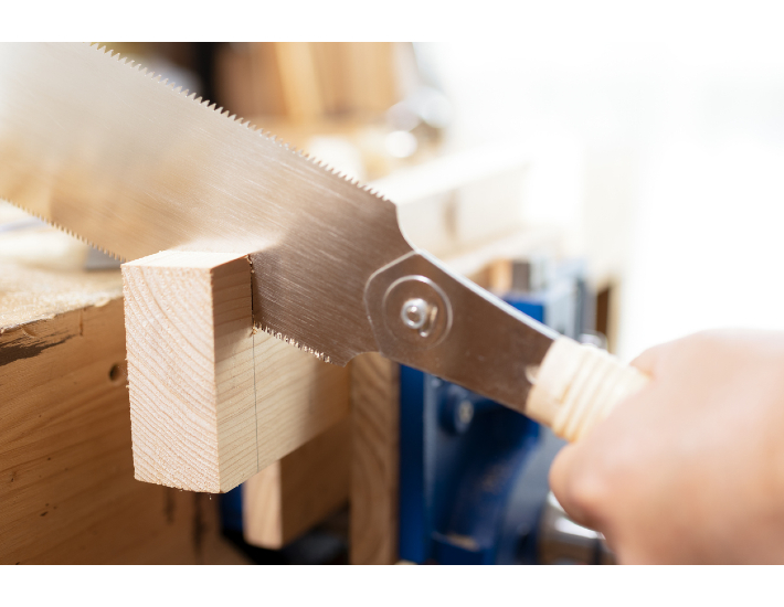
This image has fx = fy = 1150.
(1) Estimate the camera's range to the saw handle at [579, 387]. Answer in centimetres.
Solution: roughly 34.1 cm
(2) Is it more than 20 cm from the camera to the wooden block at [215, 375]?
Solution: yes
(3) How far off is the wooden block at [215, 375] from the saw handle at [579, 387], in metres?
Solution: roughly 0.108 m
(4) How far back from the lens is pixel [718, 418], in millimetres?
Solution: roughly 311 mm
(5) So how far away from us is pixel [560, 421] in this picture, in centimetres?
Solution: roughly 34.3 cm
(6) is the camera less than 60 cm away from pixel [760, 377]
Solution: yes
